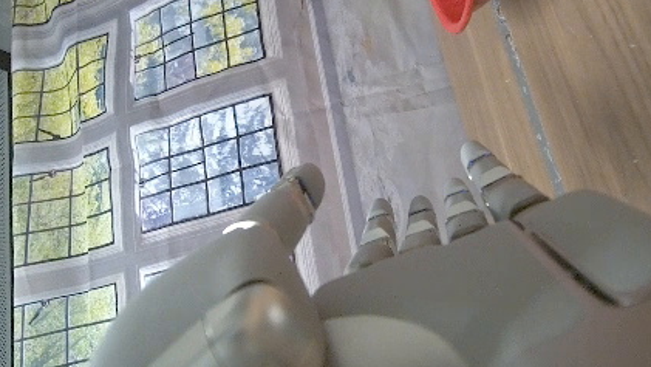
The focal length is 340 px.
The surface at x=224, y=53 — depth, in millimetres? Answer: approximately 629 mm
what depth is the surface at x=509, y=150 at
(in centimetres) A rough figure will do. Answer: approximately 33 cm
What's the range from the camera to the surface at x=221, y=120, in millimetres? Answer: approximately 611 mm
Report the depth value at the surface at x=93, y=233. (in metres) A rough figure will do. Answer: approximately 0.68 m
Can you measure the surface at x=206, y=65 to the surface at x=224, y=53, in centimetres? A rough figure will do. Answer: approximately 4 cm
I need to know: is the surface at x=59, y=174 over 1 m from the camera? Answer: nope
